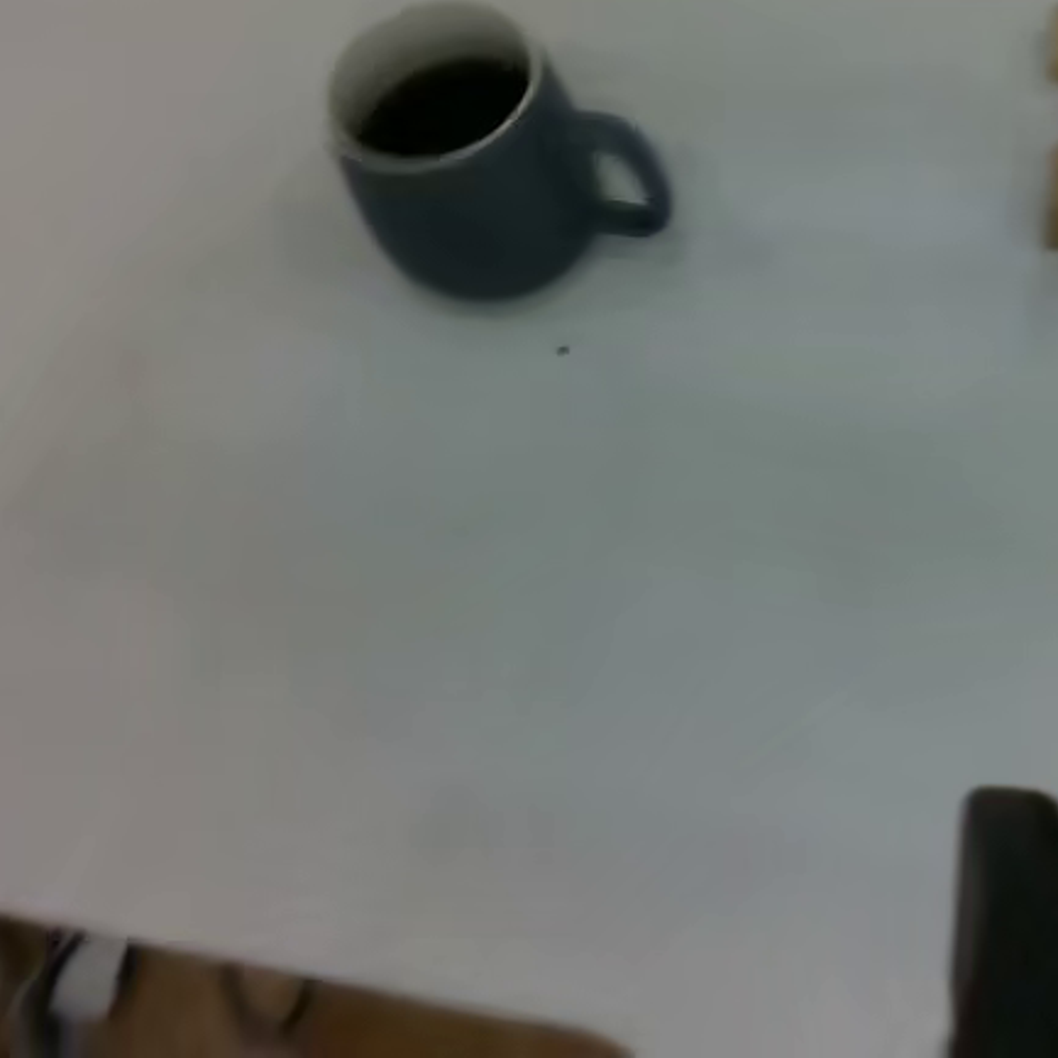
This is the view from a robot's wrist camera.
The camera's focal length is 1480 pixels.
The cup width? roughly 86 millimeters
